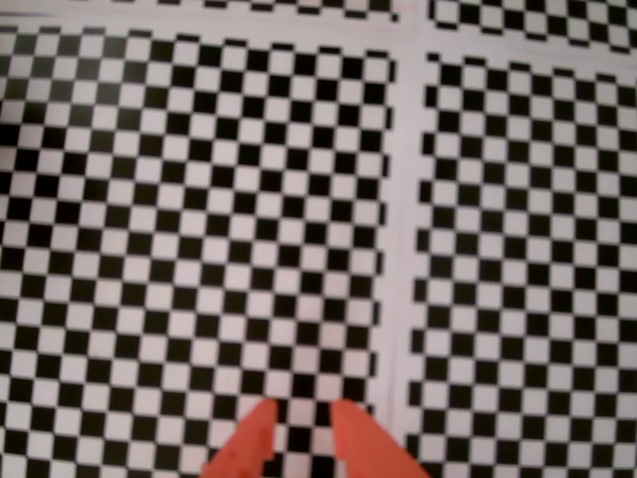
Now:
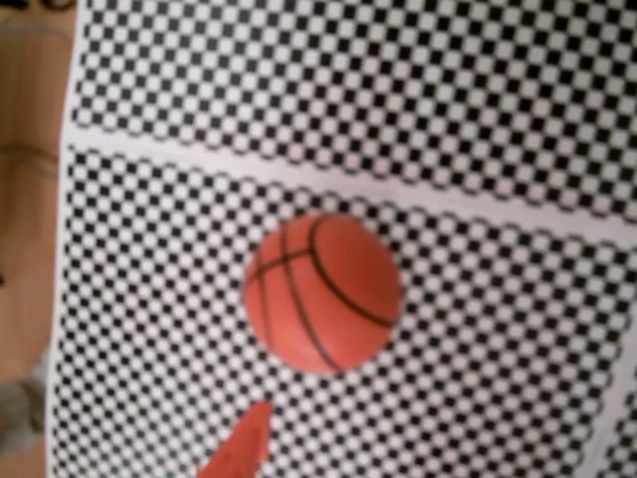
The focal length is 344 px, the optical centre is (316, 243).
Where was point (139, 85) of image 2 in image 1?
out of view
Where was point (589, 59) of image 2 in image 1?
out of view
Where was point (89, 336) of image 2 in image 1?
out of view
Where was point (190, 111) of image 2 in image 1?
out of view
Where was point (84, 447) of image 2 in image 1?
out of view
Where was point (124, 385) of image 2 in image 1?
out of view
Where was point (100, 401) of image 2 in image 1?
out of view
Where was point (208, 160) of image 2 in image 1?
out of view
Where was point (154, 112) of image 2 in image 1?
out of view
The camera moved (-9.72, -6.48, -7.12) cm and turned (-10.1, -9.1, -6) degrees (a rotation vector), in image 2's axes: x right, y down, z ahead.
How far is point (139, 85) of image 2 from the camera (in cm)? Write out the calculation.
Match in image 1: out of view, so can't triangulate
Depth by eye ≈ 17.1 cm
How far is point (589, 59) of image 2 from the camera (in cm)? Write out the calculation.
Match in image 1: out of view, so can't triangulate
Depth by eye ≈ 14.5 cm
